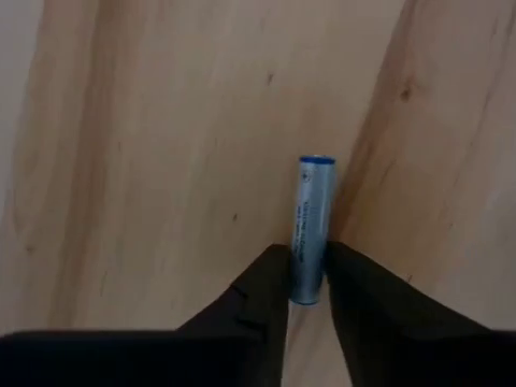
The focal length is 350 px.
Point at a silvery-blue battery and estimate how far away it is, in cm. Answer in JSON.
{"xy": [317, 166], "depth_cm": 9.2}
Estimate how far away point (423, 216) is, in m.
0.10
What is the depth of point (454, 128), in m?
0.10
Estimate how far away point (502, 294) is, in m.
0.11
